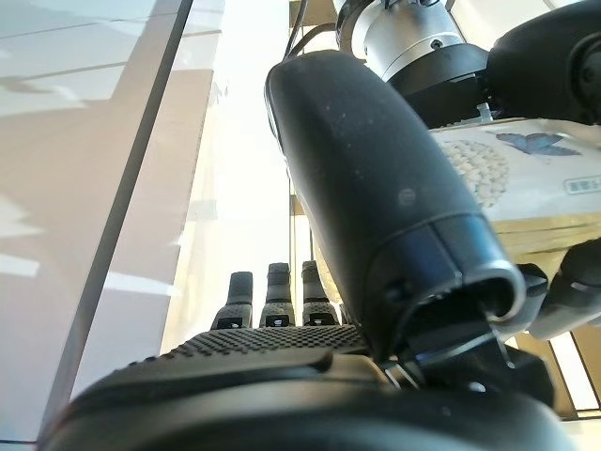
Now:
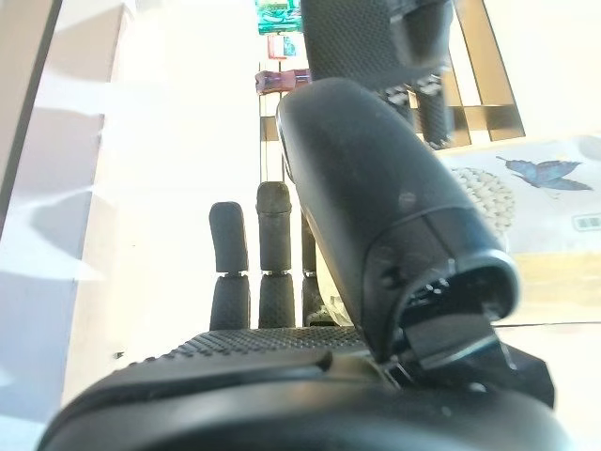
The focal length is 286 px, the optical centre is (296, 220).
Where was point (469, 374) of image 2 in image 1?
on the gripper
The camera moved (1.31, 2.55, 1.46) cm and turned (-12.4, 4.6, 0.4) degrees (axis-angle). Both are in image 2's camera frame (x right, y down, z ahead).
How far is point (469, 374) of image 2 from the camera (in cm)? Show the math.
Same point in image 1: it moves with the camera, so can't triangulate
Depth by eye ≈ 4.7 cm
